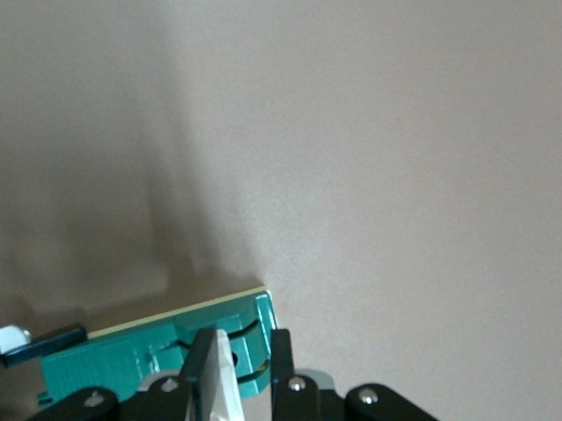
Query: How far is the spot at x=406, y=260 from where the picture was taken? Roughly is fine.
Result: Approx. 0.27 metres.
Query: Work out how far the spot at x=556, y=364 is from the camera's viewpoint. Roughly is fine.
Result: Approx. 0.28 metres.
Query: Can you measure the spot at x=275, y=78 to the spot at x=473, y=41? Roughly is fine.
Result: Approx. 0.14 metres.
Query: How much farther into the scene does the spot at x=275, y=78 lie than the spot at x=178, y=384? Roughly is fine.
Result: Approx. 0.13 metres.
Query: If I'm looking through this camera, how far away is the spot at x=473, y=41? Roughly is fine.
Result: Approx. 0.28 metres.
